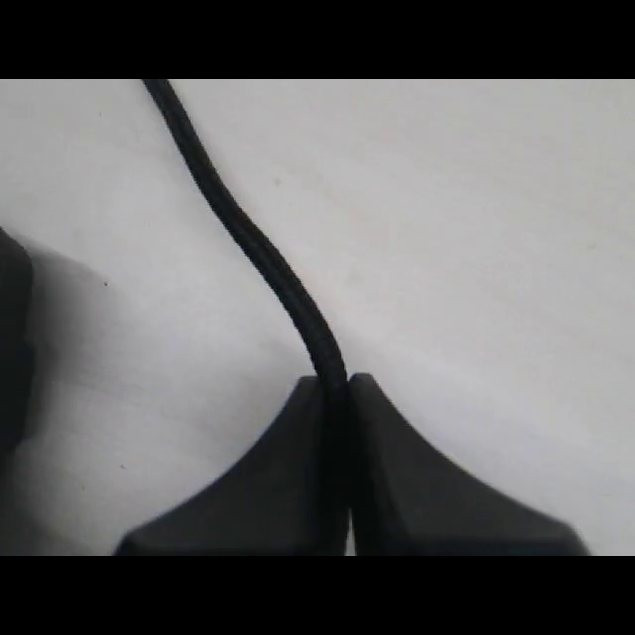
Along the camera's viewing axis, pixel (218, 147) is 16 cm out.
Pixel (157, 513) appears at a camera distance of 14 cm.
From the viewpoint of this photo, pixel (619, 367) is 16 cm away.
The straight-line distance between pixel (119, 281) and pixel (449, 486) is 12 cm.
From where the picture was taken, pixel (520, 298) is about 16 cm away.
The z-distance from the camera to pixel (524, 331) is 16 cm.
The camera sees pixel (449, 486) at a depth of 7 cm.
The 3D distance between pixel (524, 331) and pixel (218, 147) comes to 11 cm.
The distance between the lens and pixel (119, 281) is 15 cm.
